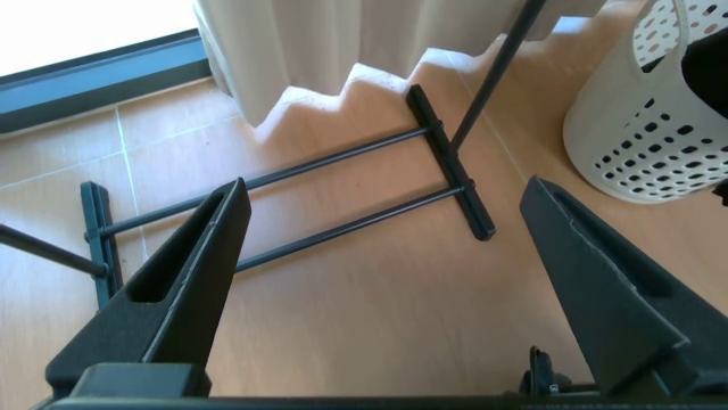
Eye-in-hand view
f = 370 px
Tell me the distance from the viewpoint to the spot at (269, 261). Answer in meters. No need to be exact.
Roughly 0.77 m.
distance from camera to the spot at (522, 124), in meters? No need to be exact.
It's roughly 0.94 m from the lens.
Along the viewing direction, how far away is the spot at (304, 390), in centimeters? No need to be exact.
I'd say 68 cm.
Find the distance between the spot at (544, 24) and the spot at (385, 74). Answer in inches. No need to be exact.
Close to 17 in.
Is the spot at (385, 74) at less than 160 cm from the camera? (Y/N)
Y
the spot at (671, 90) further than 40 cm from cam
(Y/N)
Y
